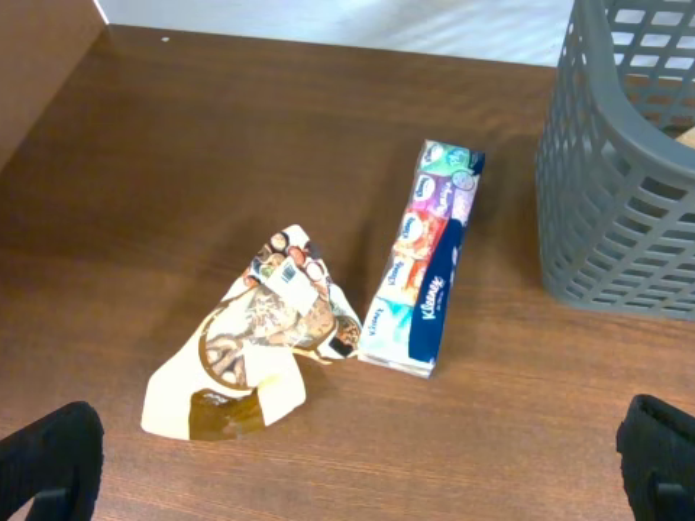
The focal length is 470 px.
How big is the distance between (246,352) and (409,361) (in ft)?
0.499

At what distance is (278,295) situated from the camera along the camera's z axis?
449mm

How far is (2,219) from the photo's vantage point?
0.602 meters

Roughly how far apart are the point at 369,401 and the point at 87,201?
43.0 cm

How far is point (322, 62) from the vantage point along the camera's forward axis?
71.2cm

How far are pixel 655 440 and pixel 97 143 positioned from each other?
0.719 meters

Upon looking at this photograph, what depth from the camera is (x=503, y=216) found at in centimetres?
55.7

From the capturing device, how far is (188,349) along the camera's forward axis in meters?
0.430

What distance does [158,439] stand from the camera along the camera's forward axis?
0.458 meters

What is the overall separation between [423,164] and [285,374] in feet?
0.890

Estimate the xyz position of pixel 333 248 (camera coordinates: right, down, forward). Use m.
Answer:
(-0.015, -0.014, 0.550)

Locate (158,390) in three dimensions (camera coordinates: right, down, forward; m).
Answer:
(-0.161, 0.111, 0.414)

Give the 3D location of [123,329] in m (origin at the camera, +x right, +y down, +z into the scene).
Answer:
(-0.237, 0.073, 0.517)

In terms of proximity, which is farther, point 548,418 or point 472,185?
point 472,185

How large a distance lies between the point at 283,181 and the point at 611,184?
39.5 cm

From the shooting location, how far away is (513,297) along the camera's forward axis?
19.87 inches

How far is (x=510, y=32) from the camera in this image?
65.2 cm

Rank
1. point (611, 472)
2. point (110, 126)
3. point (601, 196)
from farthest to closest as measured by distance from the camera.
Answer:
point (110, 126) > point (611, 472) > point (601, 196)

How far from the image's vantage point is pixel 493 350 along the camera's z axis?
18.78 inches

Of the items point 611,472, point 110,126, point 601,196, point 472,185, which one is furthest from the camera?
point 110,126

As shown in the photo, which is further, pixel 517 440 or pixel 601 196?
pixel 517 440

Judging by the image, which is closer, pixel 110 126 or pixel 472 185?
pixel 472 185

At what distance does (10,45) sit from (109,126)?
0.143 meters
